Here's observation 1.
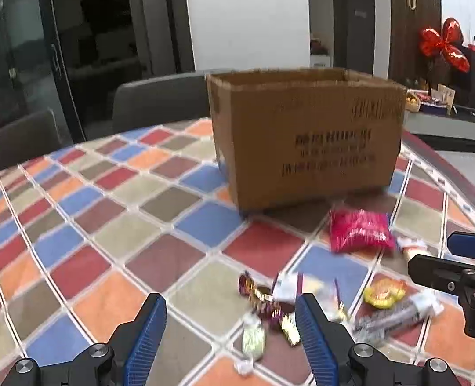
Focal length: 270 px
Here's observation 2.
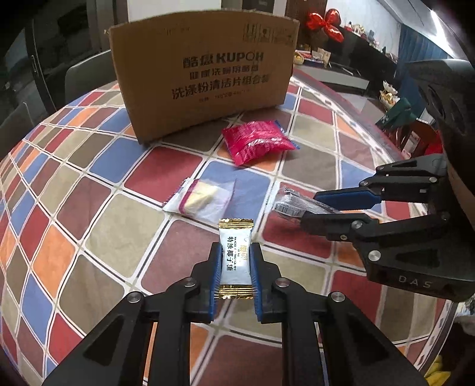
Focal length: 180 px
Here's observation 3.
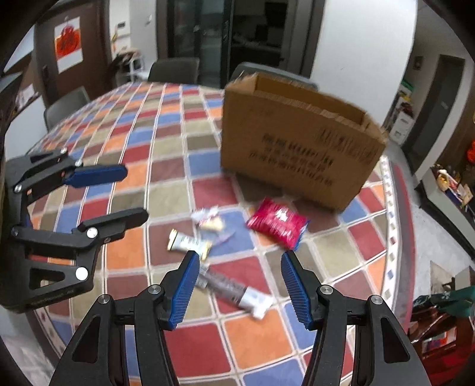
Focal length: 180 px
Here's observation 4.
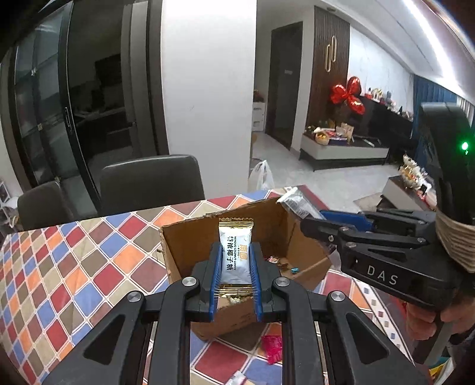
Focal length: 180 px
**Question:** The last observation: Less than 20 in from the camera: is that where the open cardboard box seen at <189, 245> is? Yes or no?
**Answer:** yes

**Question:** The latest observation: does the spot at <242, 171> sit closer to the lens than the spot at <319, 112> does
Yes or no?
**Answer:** yes

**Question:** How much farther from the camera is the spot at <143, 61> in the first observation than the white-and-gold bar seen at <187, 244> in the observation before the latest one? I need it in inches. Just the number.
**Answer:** 45.3

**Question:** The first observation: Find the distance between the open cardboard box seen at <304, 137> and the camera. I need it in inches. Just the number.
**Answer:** 10.9

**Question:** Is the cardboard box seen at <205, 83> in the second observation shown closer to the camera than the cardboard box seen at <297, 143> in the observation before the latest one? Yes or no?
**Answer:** yes

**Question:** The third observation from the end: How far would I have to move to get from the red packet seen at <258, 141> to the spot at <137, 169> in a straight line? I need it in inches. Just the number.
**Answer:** 5.3

